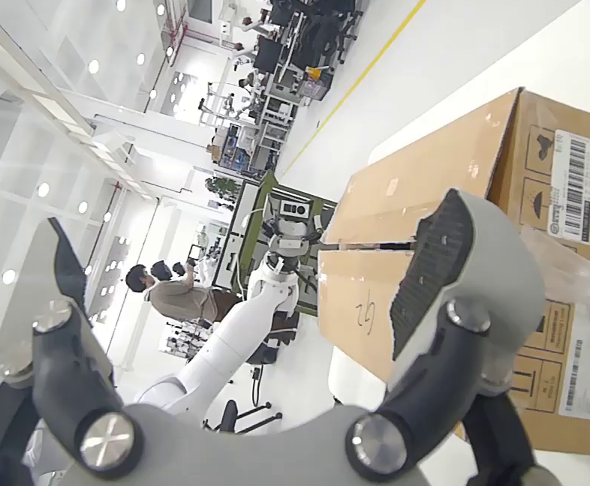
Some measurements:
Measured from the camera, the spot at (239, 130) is 5.80 m away.
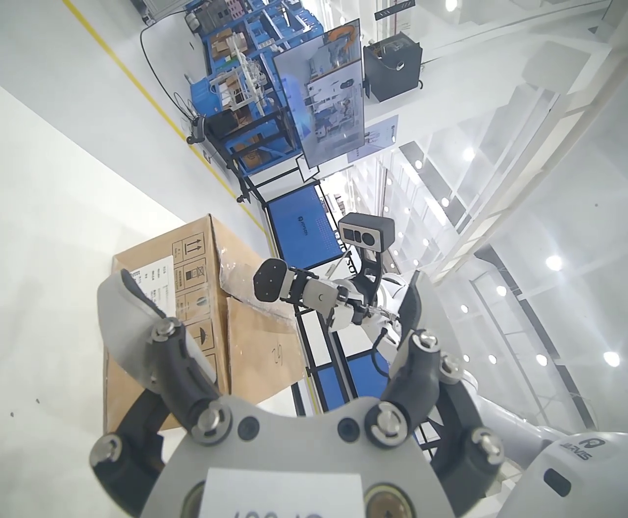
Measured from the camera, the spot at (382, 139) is 3.63 m away.
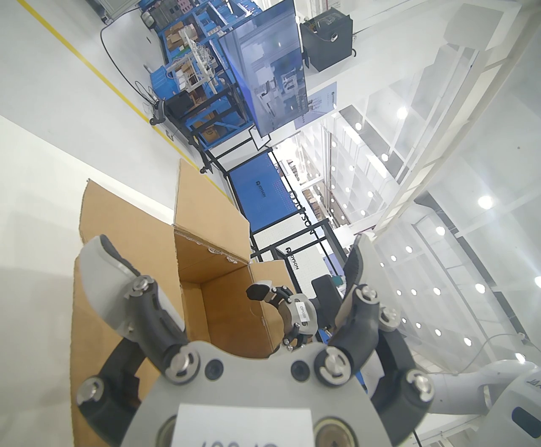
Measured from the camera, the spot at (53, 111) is 1.05 m away.
